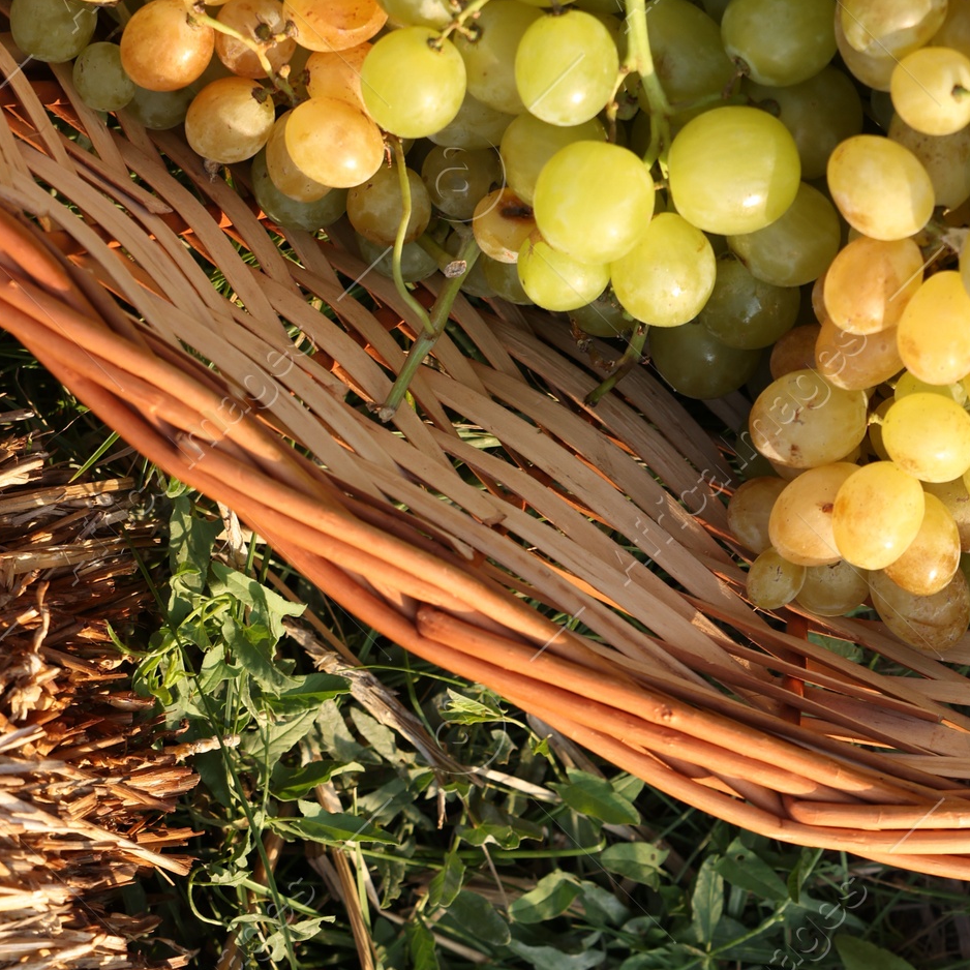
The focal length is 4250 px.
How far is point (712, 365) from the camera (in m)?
0.724
